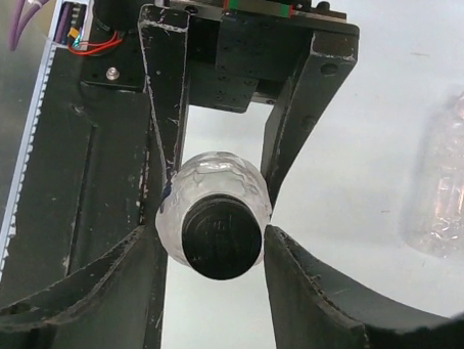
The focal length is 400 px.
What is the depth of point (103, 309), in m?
0.082
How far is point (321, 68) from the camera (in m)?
0.179
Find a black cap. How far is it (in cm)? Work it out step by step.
Position in the image: (221, 231)
Endpoints: (201, 199), (238, 274)
Apparent span = sqrt((238 - 201)^2 + (274 - 199)^2) = 84 px
True span: about 3.1 cm
Depth = focal length * true span / apparent span = 400 * 3.1 / 84 = 14.8 cm
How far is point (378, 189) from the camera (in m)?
0.451
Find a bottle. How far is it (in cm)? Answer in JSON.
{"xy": [444, 218], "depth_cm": 44.8}
